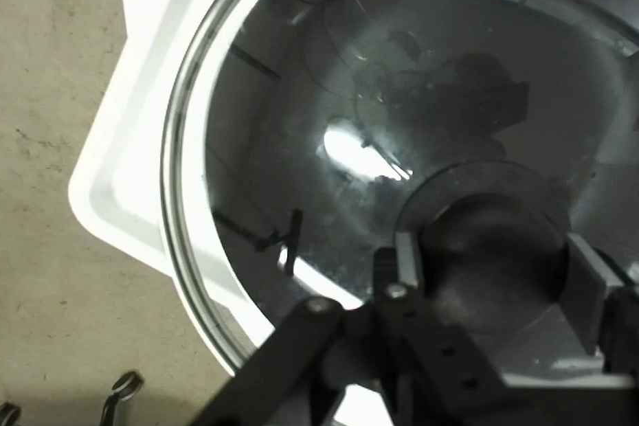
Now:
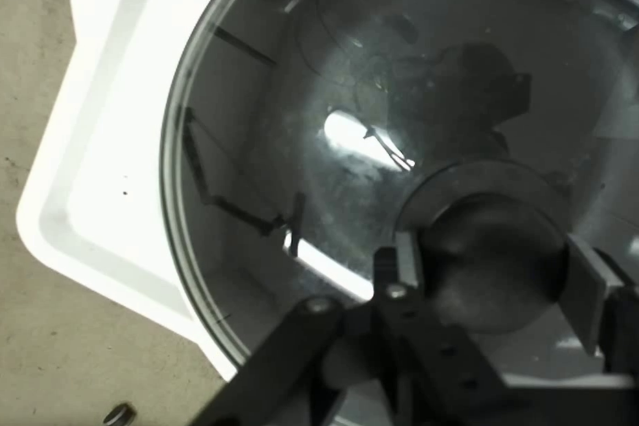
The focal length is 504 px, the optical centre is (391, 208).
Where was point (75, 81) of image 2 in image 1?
[129, 64]
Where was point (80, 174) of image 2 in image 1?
[126, 151]
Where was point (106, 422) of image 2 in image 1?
[114, 388]
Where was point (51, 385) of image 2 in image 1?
[61, 353]
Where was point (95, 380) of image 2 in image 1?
[104, 349]
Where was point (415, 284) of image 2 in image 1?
on the gripper
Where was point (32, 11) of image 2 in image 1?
out of view
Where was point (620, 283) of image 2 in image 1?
on the gripper
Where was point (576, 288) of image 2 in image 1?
on the gripper
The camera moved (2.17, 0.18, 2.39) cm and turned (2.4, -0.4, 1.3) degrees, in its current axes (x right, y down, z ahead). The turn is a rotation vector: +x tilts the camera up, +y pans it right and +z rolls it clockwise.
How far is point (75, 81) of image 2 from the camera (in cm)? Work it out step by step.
In image 1: (129, 64)
Lens distortion: small
Without the rotation = (129, 64) rotated by (-2.4, 0.4, -1.3) degrees = (133, 93)
Parallax in x = 133 − 75 = 58 px
Pixels from centre = 133 − 391 = -258 px
Depth = (focal length × move right − pixels from centre × move ahead) / parallax = (504 × 2.17 − (-258) × 2.39) / 58 = (1093.68 − (-616.62)) / 58 = 1710.3 / 58 = 29.5 cm
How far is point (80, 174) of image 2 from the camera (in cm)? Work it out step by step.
In image 1: (126, 151)
Lens distortion: small
Without the rotation = (126, 151) rotated by (-2.4, 0.4, -1.3) degrees = (130, 178)
Parallax in x = 130 − 80 = 50 px
Pixels from centre = 130 − 391 = -261 px
Depth = (focal length × move right − pixels from centre × move ahead) / parallax = (504 × 2.17 − (-261) × 2.39) / 50 = (1093.68 − (-623.79)) / 50 = 1717.47 / 50 = 34.3 cm
